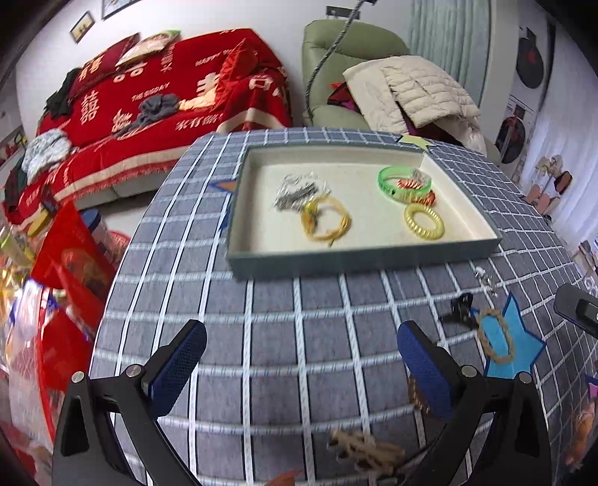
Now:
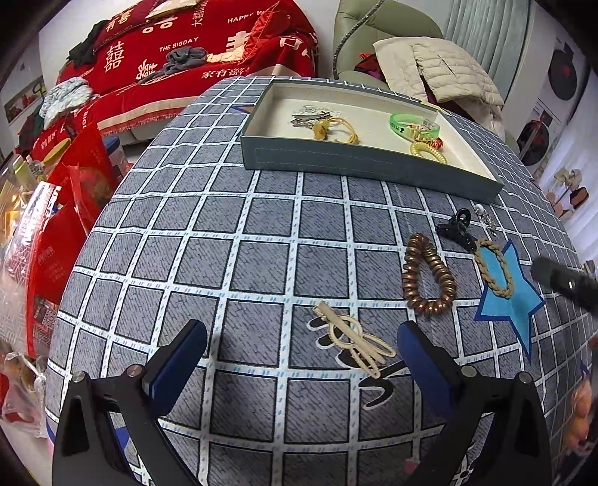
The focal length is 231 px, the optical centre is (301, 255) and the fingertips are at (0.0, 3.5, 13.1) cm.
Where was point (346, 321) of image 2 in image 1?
[360, 437]
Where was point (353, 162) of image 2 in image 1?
[349, 262]
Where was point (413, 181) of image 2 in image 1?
[413, 264]
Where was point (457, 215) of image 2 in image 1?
[459, 297]
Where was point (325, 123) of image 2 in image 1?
[312, 206]
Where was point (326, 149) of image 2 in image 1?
[320, 259]
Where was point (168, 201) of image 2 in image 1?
[164, 328]
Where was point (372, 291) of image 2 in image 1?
[382, 403]
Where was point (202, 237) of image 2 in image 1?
[211, 375]
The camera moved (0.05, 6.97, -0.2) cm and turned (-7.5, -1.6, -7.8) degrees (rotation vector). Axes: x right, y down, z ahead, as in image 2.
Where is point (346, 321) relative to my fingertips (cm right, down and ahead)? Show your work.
Same point in image 1: (360, 437)
Lens distortion: too large to triangulate
Depth by eye ≈ 13.0 cm
Right of the camera = (x − centre x) × depth / focal length = (346 − 301) × 13.0 / 231 = 2.5 cm
Down from the camera = (y − centre y) × depth / focal length = (321 − 255) × 13.0 / 231 = 3.7 cm
From the fingertips = (right, down, depth) − fingertips = (2.5, 3.7, 13.0) − (0.0, 3.5, 13.1) = (2.5, 0.2, -0.1) cm
Between the fingers? maybe
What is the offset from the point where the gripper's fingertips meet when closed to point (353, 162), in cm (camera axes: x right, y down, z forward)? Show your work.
Same point in image 1: (349, 262)
Lens distortion: too large to triangulate
Depth by eye ≈ 18.9 cm
Right of the camera ≈ 4.6 cm
Down from the camera ≈ -8.2 cm
From the fingertips = (right, down, depth) − fingertips = (4.6, -8.2, 18.9) − (0.0, 3.5, 13.1) = (4.6, -11.7, 5.8) cm
Between the fingers? no
